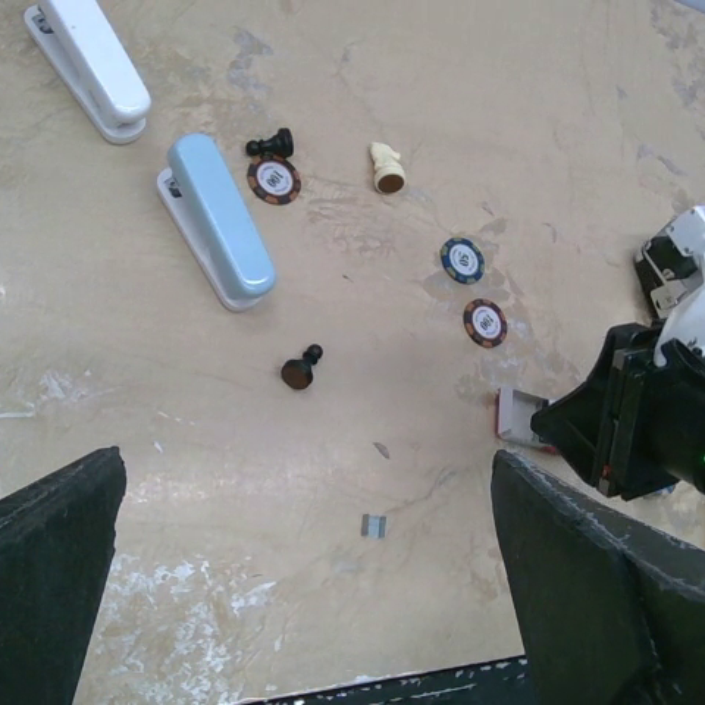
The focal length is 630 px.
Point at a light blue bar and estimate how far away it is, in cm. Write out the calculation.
Position in the image: (218, 219)
Endpoints: (175, 142), (253, 305)
Span in pixels = √((253 − 175)² + (305 − 142)²) = 181 px
Actual span ≈ 10.5 cm
Depth = focal length × actual span / span in pixels = 630 × 10.5 / 181 = 36.5 cm
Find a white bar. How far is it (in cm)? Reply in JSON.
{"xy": [90, 66], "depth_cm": 37.2}
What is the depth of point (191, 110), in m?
0.44
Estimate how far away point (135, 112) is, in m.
0.38
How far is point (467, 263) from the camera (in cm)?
50.4
